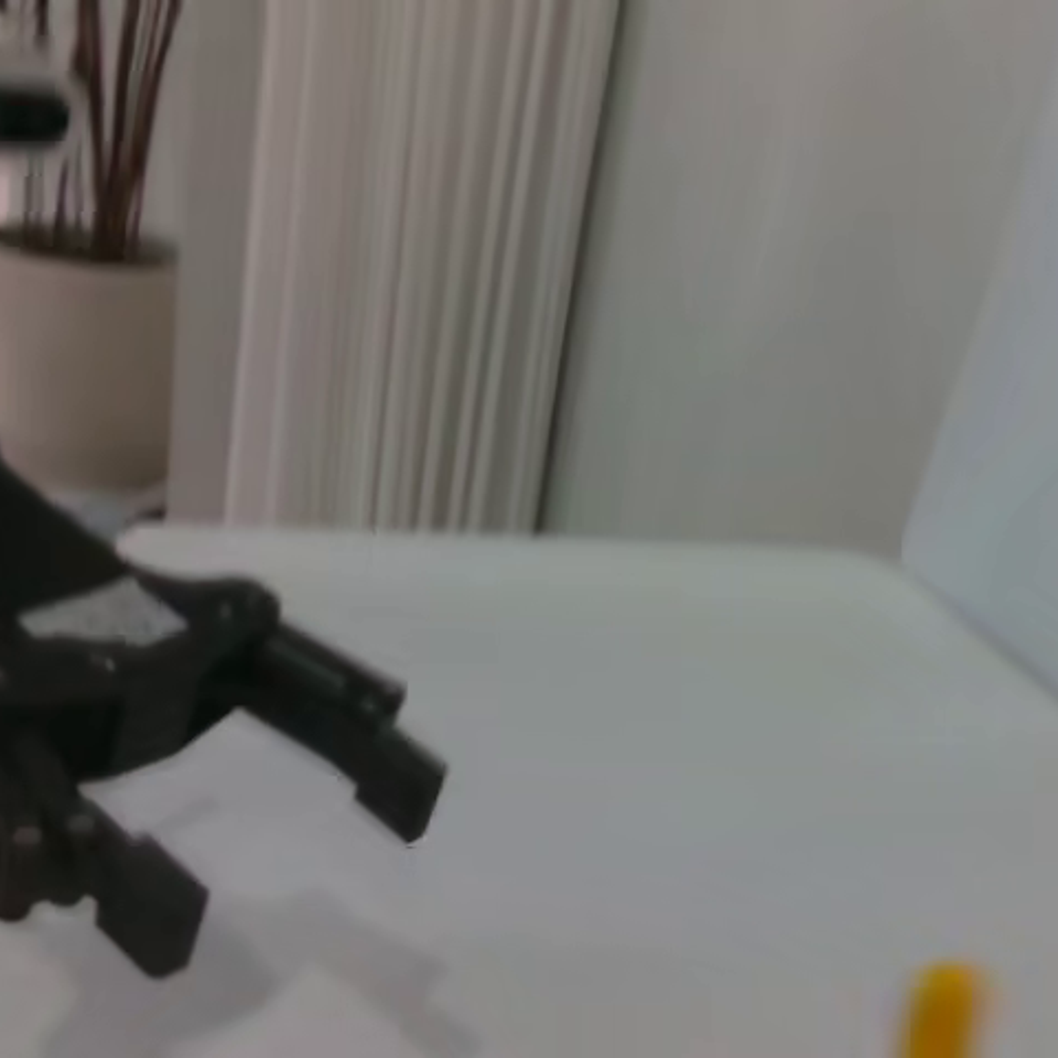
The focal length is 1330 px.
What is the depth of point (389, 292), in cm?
179.9
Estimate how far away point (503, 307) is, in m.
1.850
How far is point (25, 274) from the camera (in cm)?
208.9
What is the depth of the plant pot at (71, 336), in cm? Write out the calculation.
Actual size ≈ 37.4 cm
Edge pixels: (65, 487), (74, 260)
Size in pixels = √((74 − 65)² + (487 − 260)²) = 227 px
Distance from the camera = focal length × actual size / size in pixels = 1330 × 37.4 / 227 = 219.1 cm
